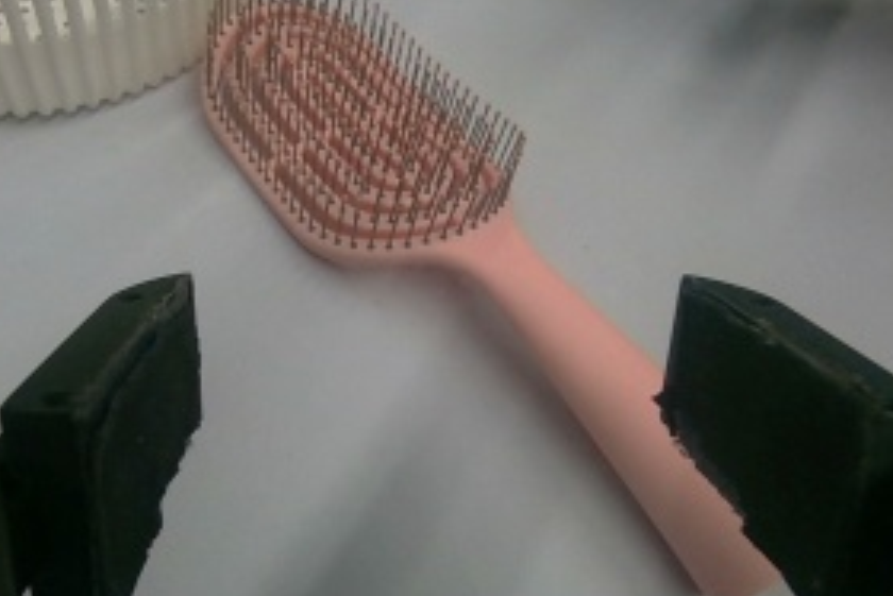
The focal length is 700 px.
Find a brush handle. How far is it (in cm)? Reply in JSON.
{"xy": [604, 377], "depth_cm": 16.6}
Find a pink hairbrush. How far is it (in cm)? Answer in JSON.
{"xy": [374, 154], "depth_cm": 21.5}
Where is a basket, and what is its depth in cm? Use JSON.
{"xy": [14, 1], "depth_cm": 18.5}
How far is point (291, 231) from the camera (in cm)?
20.4
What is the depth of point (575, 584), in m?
0.16
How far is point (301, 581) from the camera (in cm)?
15.2
